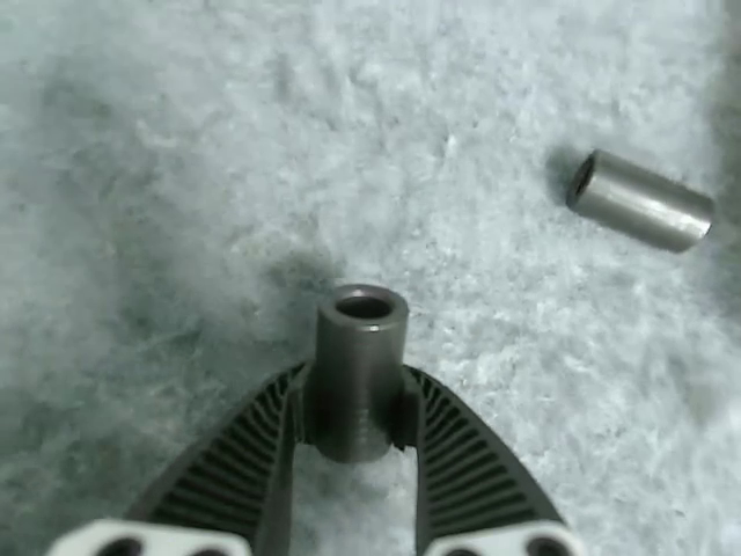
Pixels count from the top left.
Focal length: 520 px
From the image, the width of the loose sleeve near [639, 200] is estimated at 1.8cm.
A gripper closing on the held sleeve near [360, 371] needs an opening of about 1.8cm.
At its longest, the held sleeve near [360, 371] measures roughly 3.7cm.
Of the loose sleeve near [639, 200] and the held sleeve near [360, 371], the one farther from the camera is the loose sleeve.
